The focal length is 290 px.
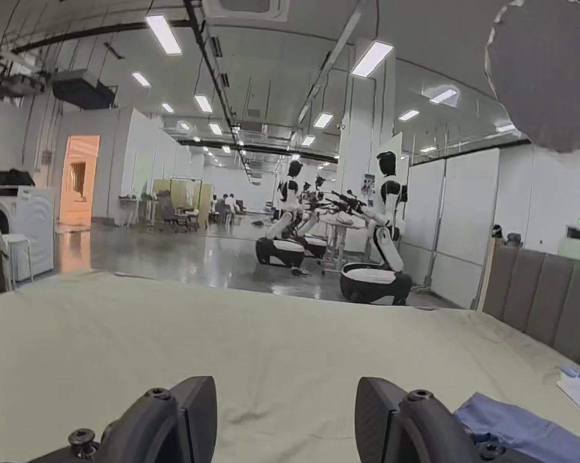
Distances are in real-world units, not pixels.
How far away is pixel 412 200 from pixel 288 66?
548.8 cm

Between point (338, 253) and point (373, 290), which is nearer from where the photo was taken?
point (373, 290)

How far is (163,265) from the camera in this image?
3522 mm

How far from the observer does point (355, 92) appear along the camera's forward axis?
624.3cm

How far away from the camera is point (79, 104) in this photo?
18.426 ft

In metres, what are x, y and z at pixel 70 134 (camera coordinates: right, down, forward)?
(-5.960, -2.824, 6.056)

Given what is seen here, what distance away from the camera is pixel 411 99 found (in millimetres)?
7677

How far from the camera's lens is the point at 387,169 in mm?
2798

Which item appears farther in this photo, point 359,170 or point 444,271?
point 359,170

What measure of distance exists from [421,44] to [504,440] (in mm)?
7610

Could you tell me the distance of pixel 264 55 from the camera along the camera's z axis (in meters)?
6.953

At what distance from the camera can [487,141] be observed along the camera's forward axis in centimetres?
782.5

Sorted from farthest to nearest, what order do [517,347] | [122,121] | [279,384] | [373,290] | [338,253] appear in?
[122,121]
[338,253]
[373,290]
[517,347]
[279,384]

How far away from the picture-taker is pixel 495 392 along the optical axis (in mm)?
486

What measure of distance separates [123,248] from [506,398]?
504.6 cm

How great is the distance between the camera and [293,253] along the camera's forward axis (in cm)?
406.5

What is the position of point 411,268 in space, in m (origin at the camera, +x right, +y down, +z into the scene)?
(1.816, 0.528, 4.007)

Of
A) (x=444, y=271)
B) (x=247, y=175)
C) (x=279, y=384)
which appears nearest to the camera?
(x=279, y=384)

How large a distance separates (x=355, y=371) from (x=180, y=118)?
29.702 feet

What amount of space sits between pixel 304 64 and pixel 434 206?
561.1 centimetres

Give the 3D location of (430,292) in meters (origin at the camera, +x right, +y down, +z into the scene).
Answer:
(1.863, 0.771, 3.434)

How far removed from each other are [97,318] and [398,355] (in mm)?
834

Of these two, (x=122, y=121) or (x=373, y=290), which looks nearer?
(x=373, y=290)
